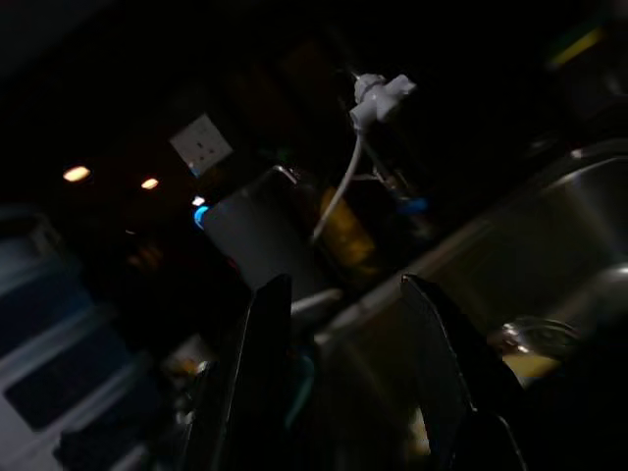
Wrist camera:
Pixel 509,345 and pixel 424,319: which one is nearer to the camera?
Pixel 424,319.
Pixel 556,265 and pixel 412,320: which one is nearer to the camera?
Pixel 412,320.
What is the true 3D distance from pixel 412,320 to pixel 514,194 (m)? A rough figure will do.
Roughly 0.58 meters.
Work out how far pixel 514,194 is from the camera's viewpoint. Report lengths in m. A rough figure will do.
Roughly 0.60 meters.
Give me the depth of pixel 57,416. Report lengths in m. A rough figure will do.
Roughly 0.54 meters.
